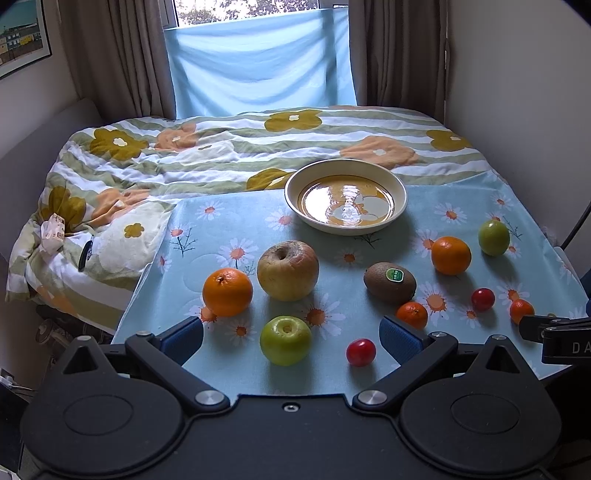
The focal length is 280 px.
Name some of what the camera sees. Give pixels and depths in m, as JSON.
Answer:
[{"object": "cream bowl", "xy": [401, 192], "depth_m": 0.422}, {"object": "cherry tomato", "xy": [361, 352], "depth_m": 0.257}, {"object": "daisy-print cloth", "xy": [222, 229], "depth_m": 0.443}, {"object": "kiwi", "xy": [390, 283], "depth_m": 0.300}, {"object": "green apple", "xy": [285, 340], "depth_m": 0.253}, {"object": "yellow apple", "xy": [288, 270], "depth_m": 0.295}]

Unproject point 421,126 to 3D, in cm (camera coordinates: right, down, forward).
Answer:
(62.3, -61.9, 110.6)

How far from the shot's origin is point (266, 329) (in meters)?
0.26

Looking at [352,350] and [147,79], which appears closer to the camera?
[352,350]

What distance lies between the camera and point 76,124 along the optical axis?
1.05 m

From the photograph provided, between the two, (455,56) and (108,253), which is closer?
(108,253)

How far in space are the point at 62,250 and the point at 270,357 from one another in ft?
3.05

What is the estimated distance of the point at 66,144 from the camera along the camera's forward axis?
2.935 ft

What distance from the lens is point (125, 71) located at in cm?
112.2

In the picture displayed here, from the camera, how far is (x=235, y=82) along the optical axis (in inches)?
55.93

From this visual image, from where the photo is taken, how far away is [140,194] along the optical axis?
0.92 m

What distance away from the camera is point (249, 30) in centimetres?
118.6

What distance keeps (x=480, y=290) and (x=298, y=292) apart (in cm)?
23.3

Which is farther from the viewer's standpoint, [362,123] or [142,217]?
[362,123]

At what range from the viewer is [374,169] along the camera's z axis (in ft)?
1.55

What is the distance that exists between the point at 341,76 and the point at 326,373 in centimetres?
169.7

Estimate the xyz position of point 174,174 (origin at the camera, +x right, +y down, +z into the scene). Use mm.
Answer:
(-455, -317, 979)

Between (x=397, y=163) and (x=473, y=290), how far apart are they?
0.67 m
